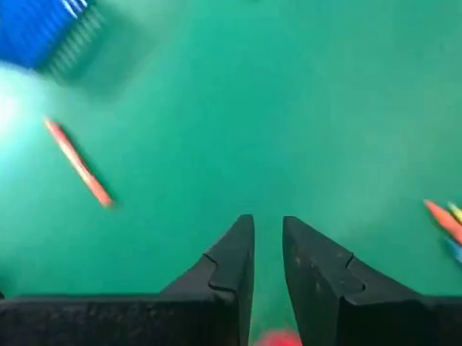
> If the camera swivels sideways, in which direction, left or right, is the orange crayon at pixel 66,146 lost before it is ever centred?
(1) left (2) right
(2)
> If the gripper must move away from the orange crayon at pixel 66,146, should it shift left or right in this view?
(1) left (2) right
(2)
